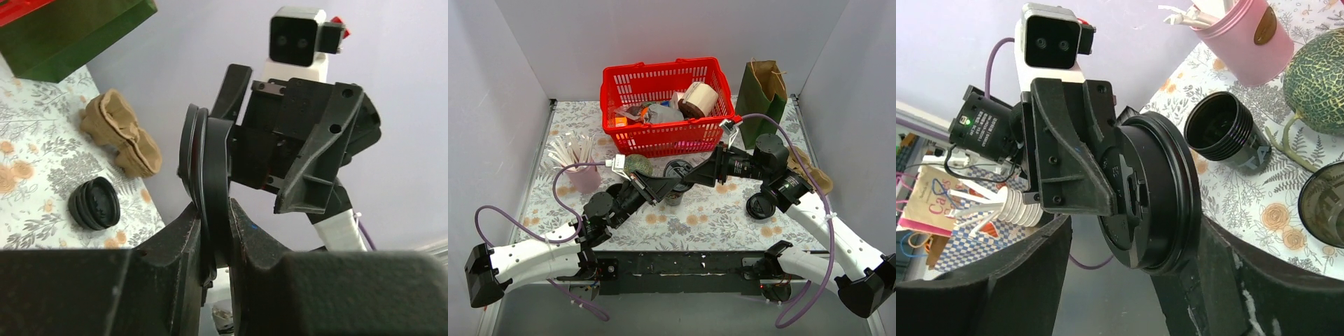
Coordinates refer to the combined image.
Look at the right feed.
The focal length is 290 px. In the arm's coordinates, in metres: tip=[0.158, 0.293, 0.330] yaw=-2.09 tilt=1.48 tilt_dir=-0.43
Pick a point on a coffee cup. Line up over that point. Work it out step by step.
Coffee cup: at (1333, 205)
Where the gripper would land: (1133, 220)
Gap right in the picture ≈ 0.041 m
Gap up in the picture ≈ 0.098 m
Picture right, in the arm's axes = (cos(yaw), sin(yaw)) = (cos(-2.09), sin(-2.09)) = (-0.496, -0.868)
Picture up, in the arm's axes = (-sin(yaw), cos(yaw)) = (0.868, -0.496)
Move = gap right × picture right + gap up × picture up = 0.041 × (-0.496, -0.868) + 0.098 × (0.868, -0.496) = (0.065, -0.084) m
New position = tip + move = (0.158, 0.293) + (0.065, -0.084) = (0.223, 0.209) m
Length of the move = √(0.065² + (-0.084)²) = 0.106 m
Already lined up (within 0.02 m)? 0.106 ≥ 0.02, so no
